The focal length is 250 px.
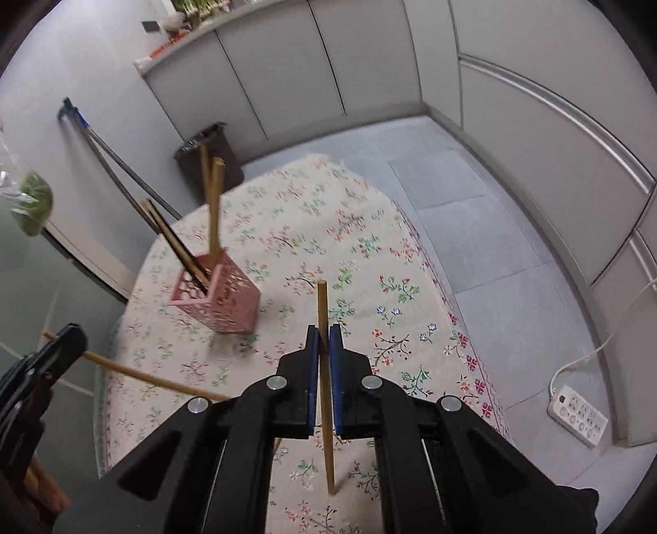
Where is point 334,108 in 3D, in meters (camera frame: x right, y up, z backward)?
(0.051, 0.789, -1.043)

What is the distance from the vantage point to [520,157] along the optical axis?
50.8 centimetres

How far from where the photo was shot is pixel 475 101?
59.0 cm

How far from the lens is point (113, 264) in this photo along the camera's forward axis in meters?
0.472

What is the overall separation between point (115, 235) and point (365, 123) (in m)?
1.202

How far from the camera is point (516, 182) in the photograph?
1.895 feet

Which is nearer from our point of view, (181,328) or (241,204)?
(181,328)

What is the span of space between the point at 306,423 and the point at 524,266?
0.709 metres

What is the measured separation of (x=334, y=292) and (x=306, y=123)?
1.079 m

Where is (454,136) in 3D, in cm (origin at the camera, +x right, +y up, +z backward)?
(58.7, 61.1, -91.3)

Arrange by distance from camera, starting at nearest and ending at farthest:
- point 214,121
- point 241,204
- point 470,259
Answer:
point 241,204 < point 470,259 < point 214,121

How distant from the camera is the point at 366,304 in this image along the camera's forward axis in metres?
0.310

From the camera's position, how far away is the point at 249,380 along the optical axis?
295 millimetres

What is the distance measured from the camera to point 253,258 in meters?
0.410

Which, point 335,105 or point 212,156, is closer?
point 212,156

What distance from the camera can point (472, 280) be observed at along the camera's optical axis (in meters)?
0.553

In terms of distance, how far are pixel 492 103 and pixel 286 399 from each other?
876mm
